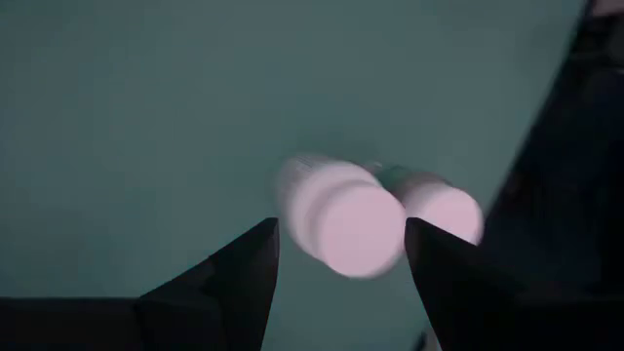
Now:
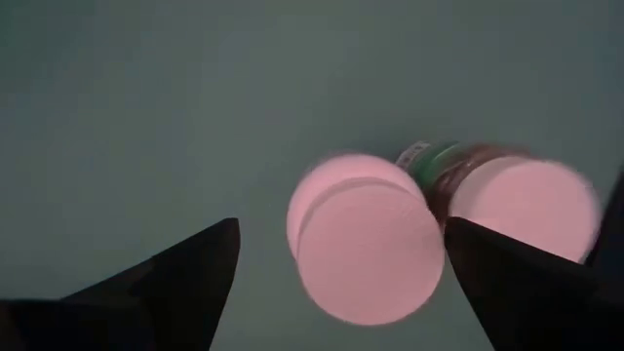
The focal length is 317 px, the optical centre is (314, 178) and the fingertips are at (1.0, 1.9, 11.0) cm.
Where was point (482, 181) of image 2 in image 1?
[423, 197]
